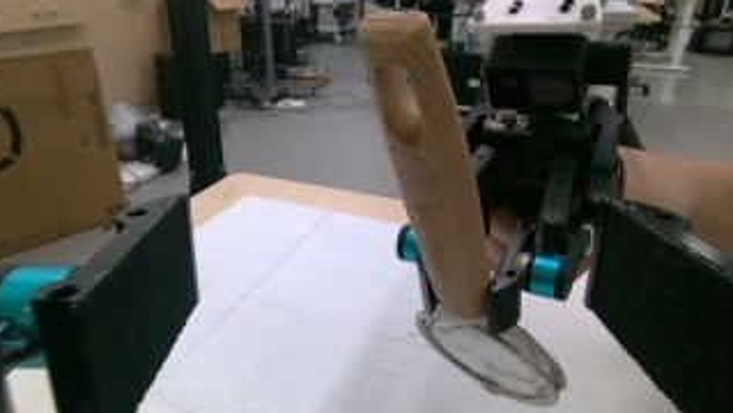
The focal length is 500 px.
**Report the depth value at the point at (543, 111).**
roughly 0.239 m

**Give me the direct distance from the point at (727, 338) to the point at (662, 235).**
roughly 0.018 m

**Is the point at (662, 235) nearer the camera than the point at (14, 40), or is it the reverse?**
the point at (662, 235)

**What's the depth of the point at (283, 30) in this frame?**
roughly 3.714 m

